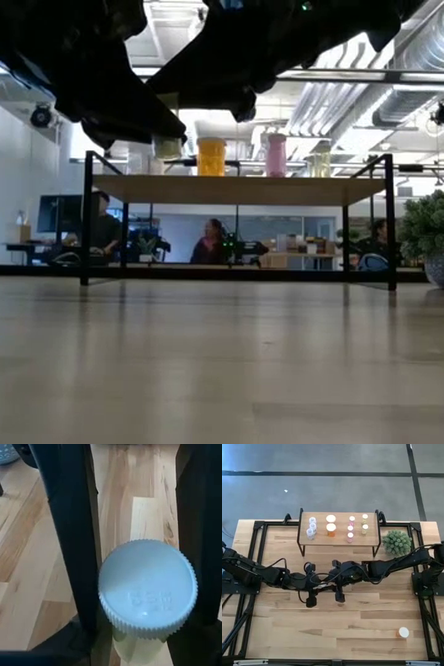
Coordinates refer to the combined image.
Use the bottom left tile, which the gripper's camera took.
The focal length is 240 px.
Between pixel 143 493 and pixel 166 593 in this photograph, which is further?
pixel 143 493

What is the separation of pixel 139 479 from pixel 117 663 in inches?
12.04

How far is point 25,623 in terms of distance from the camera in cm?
24.8

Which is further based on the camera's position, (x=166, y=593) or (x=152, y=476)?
(x=152, y=476)

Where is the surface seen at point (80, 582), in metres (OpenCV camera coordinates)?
(-0.009, 0.008, 0.073)

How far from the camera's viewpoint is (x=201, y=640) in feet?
0.215

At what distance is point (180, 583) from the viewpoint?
67 millimetres

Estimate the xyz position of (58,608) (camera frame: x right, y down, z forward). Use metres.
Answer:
(-0.055, 0.057, 0.258)

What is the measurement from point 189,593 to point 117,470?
40.5cm

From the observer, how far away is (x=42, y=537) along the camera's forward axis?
32.8 centimetres

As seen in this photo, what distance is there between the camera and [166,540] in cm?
31.9

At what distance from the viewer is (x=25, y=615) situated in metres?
0.254

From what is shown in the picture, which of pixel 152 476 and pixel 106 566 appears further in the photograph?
pixel 152 476

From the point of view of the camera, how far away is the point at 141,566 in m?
0.071

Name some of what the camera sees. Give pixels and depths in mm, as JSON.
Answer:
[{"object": "white cap", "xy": [147, 585], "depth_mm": 67}]

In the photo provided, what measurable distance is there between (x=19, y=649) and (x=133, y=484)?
30.0cm

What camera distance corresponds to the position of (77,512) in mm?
69

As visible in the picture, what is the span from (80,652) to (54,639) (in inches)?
0.40
